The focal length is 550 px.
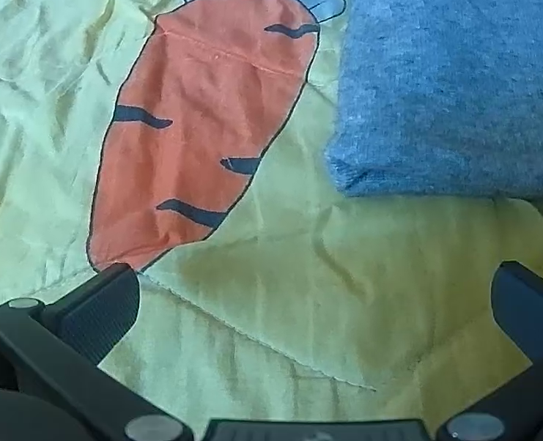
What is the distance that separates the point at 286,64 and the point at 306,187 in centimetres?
7.8

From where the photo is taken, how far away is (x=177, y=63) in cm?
26.1

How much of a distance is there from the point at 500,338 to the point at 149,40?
221mm

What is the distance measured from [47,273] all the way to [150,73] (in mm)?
116

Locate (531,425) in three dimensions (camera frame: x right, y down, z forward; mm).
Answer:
(33, 28, 63)

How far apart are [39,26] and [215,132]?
150 millimetres

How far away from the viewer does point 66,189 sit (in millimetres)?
212

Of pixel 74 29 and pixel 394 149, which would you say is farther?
pixel 74 29

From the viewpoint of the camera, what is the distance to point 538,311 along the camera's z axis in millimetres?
105

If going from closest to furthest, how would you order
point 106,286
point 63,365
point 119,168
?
point 63,365 < point 106,286 < point 119,168

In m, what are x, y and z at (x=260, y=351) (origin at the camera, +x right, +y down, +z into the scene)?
(-0.004, 0.041, 0.167)

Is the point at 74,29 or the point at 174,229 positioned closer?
the point at 174,229

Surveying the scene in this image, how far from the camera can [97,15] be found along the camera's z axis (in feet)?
0.961

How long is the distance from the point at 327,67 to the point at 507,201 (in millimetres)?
109

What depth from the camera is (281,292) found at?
0.591ft

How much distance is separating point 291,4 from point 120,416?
26.7cm

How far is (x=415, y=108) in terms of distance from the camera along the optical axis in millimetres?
190

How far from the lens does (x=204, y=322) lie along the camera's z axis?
174 mm

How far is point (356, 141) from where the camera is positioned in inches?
7.27

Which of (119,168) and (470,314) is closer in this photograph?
(470,314)

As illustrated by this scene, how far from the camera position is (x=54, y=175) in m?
0.216

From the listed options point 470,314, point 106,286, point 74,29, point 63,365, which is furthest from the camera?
point 74,29

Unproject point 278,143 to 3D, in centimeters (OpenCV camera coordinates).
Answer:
(0.3, -3.1, 22.3)
